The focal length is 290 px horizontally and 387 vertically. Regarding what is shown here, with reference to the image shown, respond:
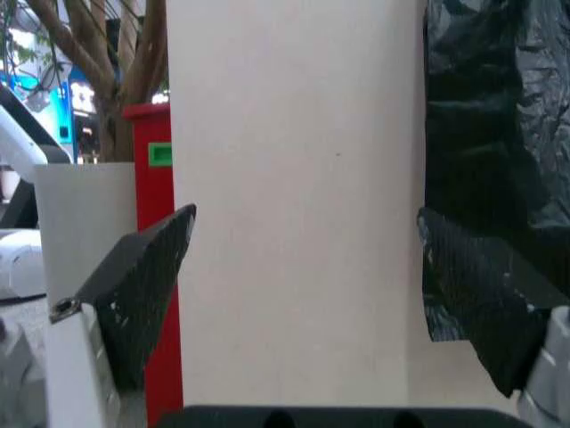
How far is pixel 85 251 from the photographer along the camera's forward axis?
2.277 ft

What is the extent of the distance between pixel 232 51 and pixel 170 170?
26.6 centimetres

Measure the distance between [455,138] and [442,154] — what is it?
0.071 ft

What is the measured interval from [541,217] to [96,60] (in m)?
1.006

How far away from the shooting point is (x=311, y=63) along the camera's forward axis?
0.434 meters

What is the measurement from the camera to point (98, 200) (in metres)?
0.681

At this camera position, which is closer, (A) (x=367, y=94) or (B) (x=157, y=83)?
(A) (x=367, y=94)

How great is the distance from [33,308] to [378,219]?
145.3cm

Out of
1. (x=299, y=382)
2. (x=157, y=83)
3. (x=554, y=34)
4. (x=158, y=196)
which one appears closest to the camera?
(x=554, y=34)

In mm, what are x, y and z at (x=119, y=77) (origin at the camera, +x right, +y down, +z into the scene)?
(-458, -295, 814)

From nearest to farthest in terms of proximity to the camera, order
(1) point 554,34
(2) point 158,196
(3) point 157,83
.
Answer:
(1) point 554,34 < (2) point 158,196 < (3) point 157,83

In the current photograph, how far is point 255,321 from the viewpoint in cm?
48.4

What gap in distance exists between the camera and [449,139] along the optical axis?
1.273 ft

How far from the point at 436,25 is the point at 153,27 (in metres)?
0.689

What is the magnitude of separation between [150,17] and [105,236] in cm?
44.1

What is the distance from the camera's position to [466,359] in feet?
1.465

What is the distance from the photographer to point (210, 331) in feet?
1.622

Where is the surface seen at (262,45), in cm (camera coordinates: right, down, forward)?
(-3.0, -19.4, 44.0)

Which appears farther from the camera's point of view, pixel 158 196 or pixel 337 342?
pixel 158 196

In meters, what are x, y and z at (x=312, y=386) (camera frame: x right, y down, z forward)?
(0.050, 0.213, 0.483)

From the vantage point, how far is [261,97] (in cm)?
44.8

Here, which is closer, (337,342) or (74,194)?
(337,342)

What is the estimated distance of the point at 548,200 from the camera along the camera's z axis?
0.357 metres
